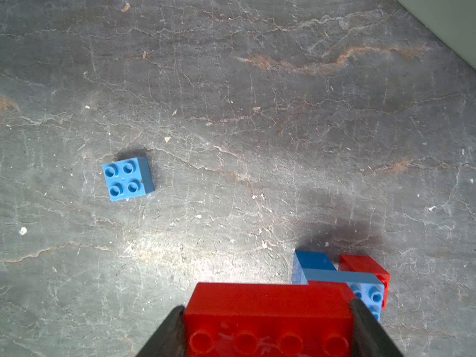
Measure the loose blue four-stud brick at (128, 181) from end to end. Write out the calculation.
Real size ≈ 3.2 cm
Opposite edges: (124, 160), (132, 197)
Size in the image = √((132 - 124)² + (197 - 160)²) = 38 px
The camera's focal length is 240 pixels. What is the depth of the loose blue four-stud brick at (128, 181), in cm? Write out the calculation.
Depth = focal length · real size / size in the image = 240 · 3.2 / 38 = 20.2 cm
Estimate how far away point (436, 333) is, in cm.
26.2
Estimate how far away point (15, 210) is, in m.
0.23
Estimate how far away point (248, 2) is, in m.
0.21
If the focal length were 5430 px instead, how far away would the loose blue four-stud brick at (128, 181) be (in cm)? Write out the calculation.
Depth = focal length · real size / size in the image = 5430 · 3.2 / 38 = 457.3 cm
